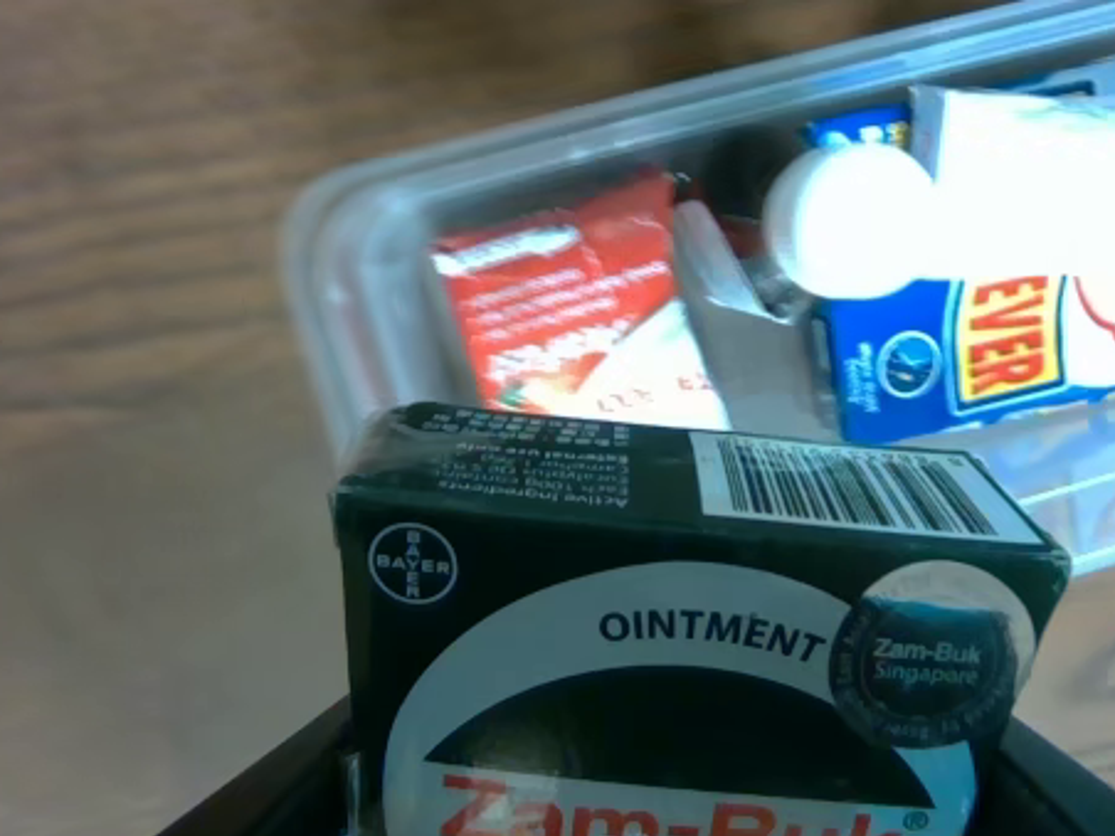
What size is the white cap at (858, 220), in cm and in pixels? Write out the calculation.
Physical span: about 3.4 cm
Endpoints: (763, 220), (938, 220)
Span in the image = 938 - 763 = 175 px
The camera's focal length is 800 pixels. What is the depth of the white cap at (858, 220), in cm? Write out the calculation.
Depth = focal length * physical span / span in the image = 800 * 3.4 / 175 = 15.5 cm
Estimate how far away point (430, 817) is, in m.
0.073
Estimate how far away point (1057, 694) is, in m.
0.331
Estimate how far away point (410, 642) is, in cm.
6.7
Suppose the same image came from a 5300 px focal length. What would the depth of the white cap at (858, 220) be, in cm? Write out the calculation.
Depth = focal length * physical span / span in the image = 5300 * 3.4 / 175 = 103.0 cm
